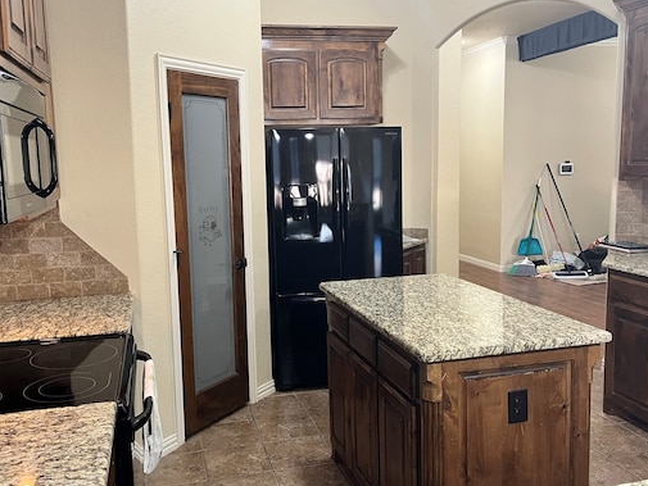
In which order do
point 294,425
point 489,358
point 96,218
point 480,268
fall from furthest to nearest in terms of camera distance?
point 480,268
point 294,425
point 96,218
point 489,358

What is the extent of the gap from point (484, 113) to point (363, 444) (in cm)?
684

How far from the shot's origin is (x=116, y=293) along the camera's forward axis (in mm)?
3279

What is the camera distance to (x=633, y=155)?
3.95 m

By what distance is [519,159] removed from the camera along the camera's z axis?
27.9 feet

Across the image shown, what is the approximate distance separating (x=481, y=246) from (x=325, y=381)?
5.13m

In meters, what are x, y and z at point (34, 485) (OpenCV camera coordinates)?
(-0.58, 0.48, 1.29)

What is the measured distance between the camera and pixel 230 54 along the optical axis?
12.5 feet

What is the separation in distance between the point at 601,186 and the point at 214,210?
663cm

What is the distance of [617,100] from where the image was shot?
13.8 ft

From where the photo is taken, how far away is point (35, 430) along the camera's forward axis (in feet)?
5.21

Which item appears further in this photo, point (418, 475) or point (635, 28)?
point (635, 28)

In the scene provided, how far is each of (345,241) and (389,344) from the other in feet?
6.69

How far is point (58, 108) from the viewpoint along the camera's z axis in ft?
10.2

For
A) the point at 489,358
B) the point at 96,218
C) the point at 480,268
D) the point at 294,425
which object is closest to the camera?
the point at 489,358

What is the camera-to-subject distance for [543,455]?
2280 mm

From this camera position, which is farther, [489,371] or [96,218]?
[96,218]

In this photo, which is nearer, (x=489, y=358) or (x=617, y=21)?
(x=489, y=358)

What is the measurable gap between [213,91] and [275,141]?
0.64 meters

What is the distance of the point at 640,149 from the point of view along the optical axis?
389cm

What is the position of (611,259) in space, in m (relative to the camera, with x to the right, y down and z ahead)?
(1.62, 0.09, 3.77)

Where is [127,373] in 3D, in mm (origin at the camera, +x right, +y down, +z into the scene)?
(-644, 429, 2142)

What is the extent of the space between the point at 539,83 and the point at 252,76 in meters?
5.58
